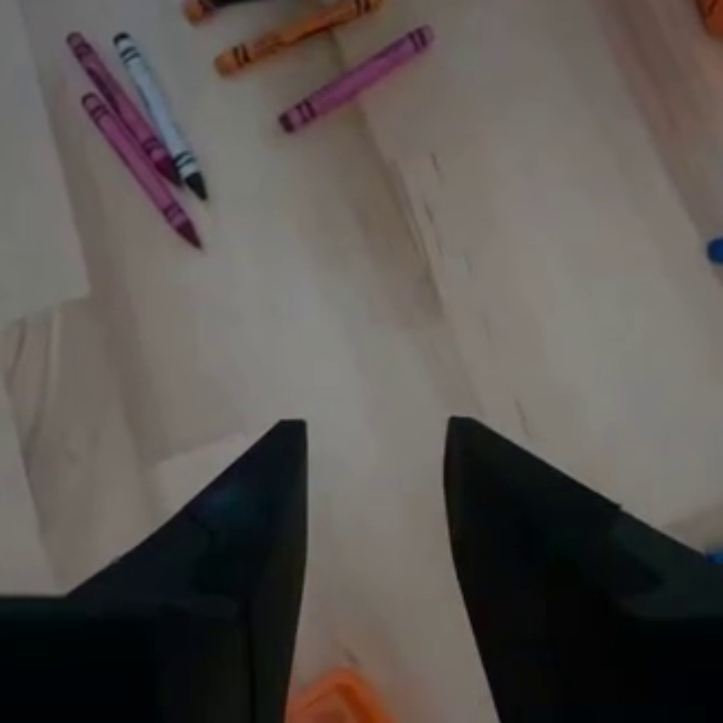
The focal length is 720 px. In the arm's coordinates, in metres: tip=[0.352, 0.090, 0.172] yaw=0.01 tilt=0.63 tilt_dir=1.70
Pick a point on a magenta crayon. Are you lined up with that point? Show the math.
Magenta crayon: at (344, 89)
Spot straight below the gripper: (371, 494)
Offset right in the image ≈ -0.007 m
Offset up in the image ≈ 0.174 m
Image right, in the arm's axes = (cos(yaw), sin(yaw)) = (cos(0.01), sin(0.01)) = (1.000, 0.010)
Image up, in the arm's axes = (-sin(yaw), cos(yaw)) = (-0.010, 1.000)
Move = offset right · image right + offset up · image up = -0.007 · (1.000, 0.010) + 0.174 · (-0.010, 1.000) = (-0.009, 0.174) m
New position = tip + move = (0.352, 0.090) + (-0.009, 0.174) = (0.343, 0.264) m
Distance to move = √((-0.009)² + 0.174²) = 0.174 m
Lined up (within 0.02 m)? 0.174 ≥ 0.02, so no
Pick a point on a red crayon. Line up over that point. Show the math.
Red crayon: at (131, 120)
Spot straight below the gripper: (371, 494)
Offset right in the image ≈ -0.103 m
Offset up in the image ≈ 0.164 m
Image right, in the arm's axes = (cos(yaw), sin(yaw)) = (cos(0.01), sin(0.01)) = (1.000, 0.010)
Image up, in the arm's axes = (-sin(yaw), cos(yaw)) = (-0.010, 1.000)
Move = offset right · image right + offset up · image up = -0.103 · (1.000, 0.010) + 0.164 · (-0.010, 1.000) = (-0.105, 0.163) m
New position = tip + move = (0.352, 0.090) + (-0.105, 0.163) = (0.247, 0.253) m
Distance to move = √((-0.105)² + 0.163²) = 0.194 m
Lined up before moving (within 0.02 m)? 0.194 ≥ 0.02, so no
